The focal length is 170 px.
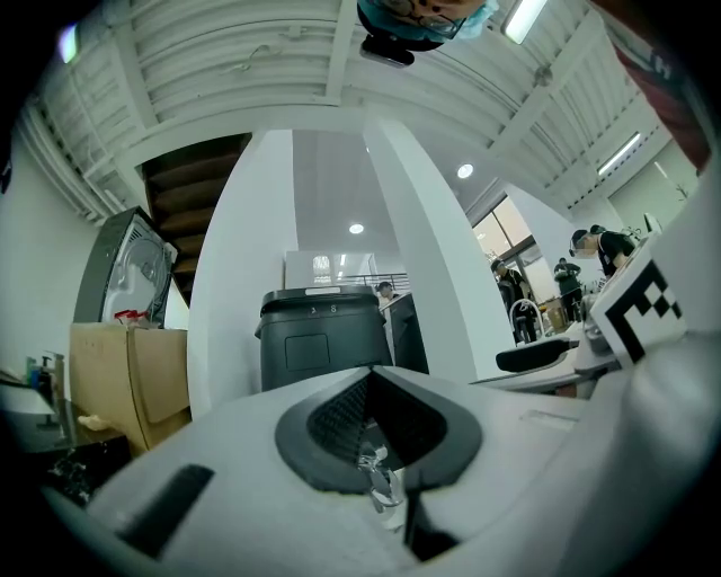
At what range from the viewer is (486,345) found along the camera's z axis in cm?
40.5

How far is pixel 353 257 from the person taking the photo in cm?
575.7

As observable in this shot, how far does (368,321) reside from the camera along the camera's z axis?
0.70 meters

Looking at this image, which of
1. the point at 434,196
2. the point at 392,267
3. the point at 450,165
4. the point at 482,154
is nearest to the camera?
the point at 434,196

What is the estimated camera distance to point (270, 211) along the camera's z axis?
50.46 inches

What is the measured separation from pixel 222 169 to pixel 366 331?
6.168 ft

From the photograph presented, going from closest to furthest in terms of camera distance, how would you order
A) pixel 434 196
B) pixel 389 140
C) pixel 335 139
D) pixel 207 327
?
1. pixel 207 327
2. pixel 434 196
3. pixel 389 140
4. pixel 335 139

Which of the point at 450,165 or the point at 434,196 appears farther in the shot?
the point at 450,165

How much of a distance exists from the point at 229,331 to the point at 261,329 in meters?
0.14

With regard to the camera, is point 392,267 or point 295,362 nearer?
point 295,362

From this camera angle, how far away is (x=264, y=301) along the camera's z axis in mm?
601

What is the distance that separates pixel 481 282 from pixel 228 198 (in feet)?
3.68

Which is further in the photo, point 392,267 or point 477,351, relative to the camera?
point 392,267

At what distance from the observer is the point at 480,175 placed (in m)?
3.72

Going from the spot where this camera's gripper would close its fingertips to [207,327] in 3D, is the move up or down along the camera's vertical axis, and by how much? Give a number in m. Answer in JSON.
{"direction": "down", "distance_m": 0.084}

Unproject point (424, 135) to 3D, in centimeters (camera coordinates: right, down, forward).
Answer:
(52.7, -135.2, 118.5)

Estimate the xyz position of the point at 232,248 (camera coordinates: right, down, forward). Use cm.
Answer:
(-60.1, -17.4, 65.2)

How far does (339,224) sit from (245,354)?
4.57 meters

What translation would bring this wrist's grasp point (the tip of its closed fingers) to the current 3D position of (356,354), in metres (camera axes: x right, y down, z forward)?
(-0.041, 0.205, 0.512)

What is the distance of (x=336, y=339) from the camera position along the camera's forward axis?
62.0 cm

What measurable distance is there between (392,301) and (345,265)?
4661 mm

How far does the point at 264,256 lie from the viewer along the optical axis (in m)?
1.11

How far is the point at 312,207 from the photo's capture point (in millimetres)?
4030

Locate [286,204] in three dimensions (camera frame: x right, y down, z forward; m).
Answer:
(-1.035, -1.087, 2.011)

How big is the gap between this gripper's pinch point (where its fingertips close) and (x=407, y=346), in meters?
0.89

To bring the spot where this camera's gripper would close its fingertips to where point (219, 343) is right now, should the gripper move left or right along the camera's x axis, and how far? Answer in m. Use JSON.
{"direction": "left", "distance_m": 0.538}

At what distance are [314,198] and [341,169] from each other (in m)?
0.98
